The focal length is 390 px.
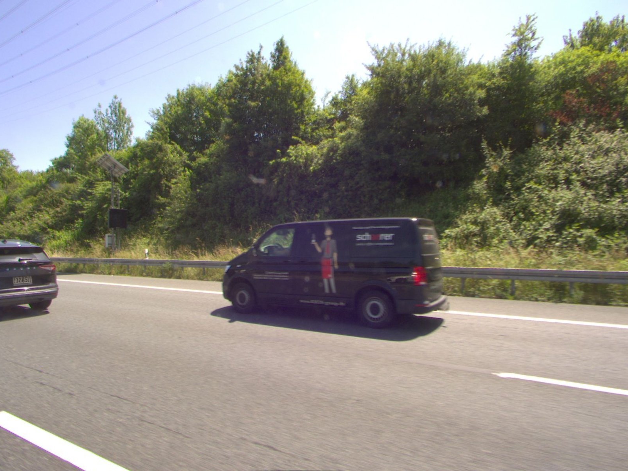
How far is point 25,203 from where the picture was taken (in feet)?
117

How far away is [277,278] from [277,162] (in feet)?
51.0

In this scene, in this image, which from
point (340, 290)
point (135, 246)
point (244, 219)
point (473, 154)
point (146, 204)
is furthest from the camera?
point (146, 204)

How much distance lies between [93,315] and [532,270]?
11308 millimetres

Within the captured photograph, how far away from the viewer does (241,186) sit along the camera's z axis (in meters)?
22.5

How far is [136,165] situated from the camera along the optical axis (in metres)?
30.4

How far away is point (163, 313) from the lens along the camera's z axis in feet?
27.1

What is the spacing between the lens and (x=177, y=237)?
23.4 meters

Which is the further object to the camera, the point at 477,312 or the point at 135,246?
the point at 135,246

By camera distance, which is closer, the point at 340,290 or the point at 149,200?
the point at 340,290

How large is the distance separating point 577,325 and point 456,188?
13178 millimetres

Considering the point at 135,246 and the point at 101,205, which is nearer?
the point at 135,246

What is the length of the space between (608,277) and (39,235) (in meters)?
34.4

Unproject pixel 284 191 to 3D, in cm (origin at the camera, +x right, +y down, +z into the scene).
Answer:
(-168, -235, 2154)

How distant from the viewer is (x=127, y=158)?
1233 inches

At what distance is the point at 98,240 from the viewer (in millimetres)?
26708

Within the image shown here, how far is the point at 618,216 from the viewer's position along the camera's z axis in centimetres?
1338

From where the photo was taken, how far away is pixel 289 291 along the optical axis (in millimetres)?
7717

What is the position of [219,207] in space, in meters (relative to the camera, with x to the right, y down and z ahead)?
(-5.61, -1.61, 22.74)

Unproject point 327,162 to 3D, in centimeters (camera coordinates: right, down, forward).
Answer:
(72, -397, 2187)

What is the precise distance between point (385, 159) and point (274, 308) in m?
11.9

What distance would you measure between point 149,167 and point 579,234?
26.6 metres

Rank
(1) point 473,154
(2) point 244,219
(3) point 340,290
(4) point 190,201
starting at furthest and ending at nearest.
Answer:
1. (4) point 190,201
2. (2) point 244,219
3. (1) point 473,154
4. (3) point 340,290
